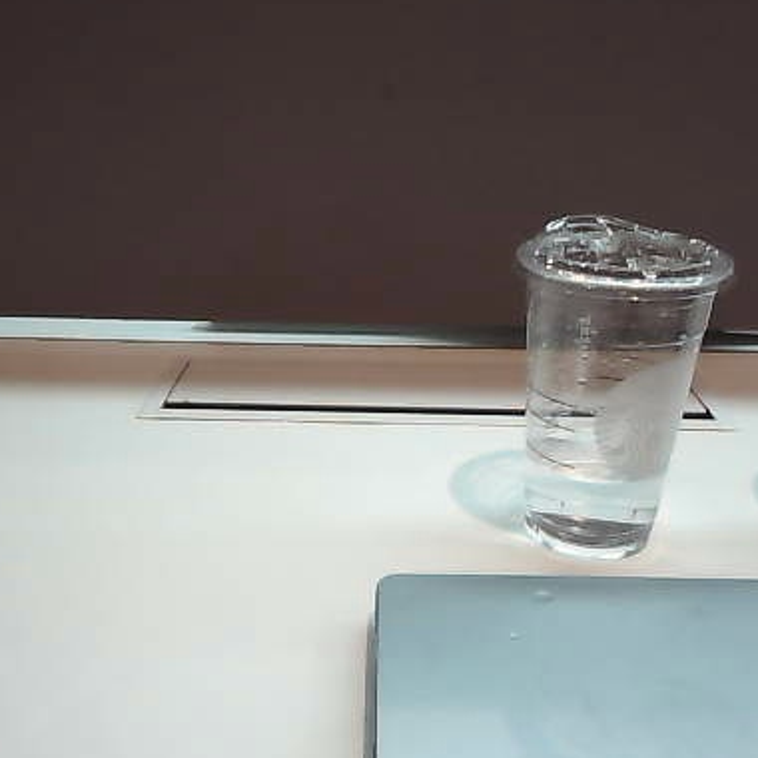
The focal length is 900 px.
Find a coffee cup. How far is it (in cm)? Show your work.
Pixel: (621, 389)
Opposite edges: (538, 542), (636, 225)
Size in pixels = √((636 - 538)² + (542 - 225)²) = 332 px
Physical size ≈ 16.4 cm
Distance = focal length × physical size / size in pixels = 900 × 16.4 / 332 = 44.5 cm
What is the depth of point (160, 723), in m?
0.35
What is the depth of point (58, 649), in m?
0.39
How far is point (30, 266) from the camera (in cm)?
72.5
